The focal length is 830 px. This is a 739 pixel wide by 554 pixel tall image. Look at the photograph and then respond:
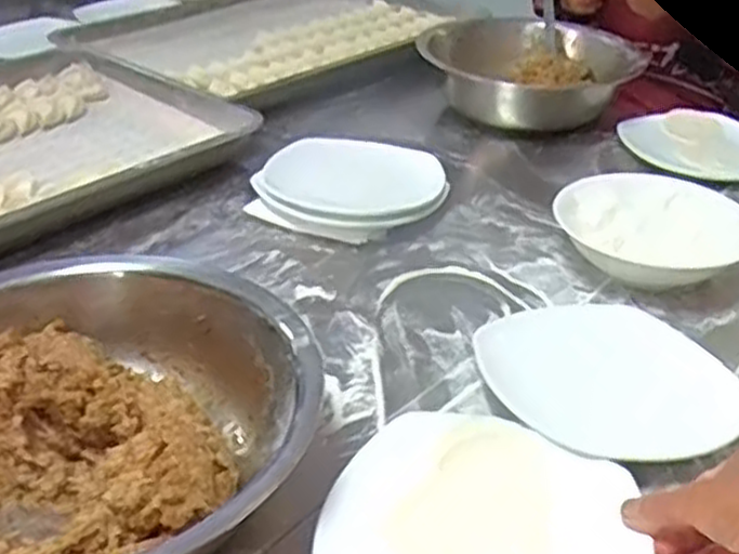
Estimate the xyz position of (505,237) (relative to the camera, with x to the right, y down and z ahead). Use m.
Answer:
(0.136, -0.039, 0.824)

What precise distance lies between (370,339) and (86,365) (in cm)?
24.4

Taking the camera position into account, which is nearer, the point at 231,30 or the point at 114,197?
the point at 114,197

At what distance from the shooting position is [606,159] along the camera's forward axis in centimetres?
99.8

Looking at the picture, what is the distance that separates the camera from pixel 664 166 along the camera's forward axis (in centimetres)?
97.2

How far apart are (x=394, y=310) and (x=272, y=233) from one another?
168mm

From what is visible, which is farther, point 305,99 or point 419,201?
point 305,99

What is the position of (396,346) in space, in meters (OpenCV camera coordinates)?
(0.022, 0.056, 0.664)

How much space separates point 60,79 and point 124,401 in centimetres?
73.2

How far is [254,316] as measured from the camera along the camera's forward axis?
56.1cm

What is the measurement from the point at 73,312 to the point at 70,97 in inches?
19.25

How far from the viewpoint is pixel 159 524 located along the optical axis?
439 millimetres

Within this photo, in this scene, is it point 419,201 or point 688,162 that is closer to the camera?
point 419,201

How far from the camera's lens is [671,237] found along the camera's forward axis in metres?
0.752

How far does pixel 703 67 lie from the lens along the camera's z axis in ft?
4.223

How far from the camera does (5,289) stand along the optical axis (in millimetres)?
579

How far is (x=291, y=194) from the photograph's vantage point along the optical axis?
33.74 inches

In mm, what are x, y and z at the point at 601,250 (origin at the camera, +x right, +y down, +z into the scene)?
(212, -24, 754)

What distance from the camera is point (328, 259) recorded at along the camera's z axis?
2.560ft

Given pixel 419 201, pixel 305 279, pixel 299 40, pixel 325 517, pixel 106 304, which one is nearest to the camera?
pixel 325 517

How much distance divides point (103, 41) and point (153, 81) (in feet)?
0.715

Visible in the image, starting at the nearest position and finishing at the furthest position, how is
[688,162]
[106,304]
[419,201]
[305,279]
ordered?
[106,304], [305,279], [419,201], [688,162]

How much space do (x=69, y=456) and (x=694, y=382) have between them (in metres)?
0.429
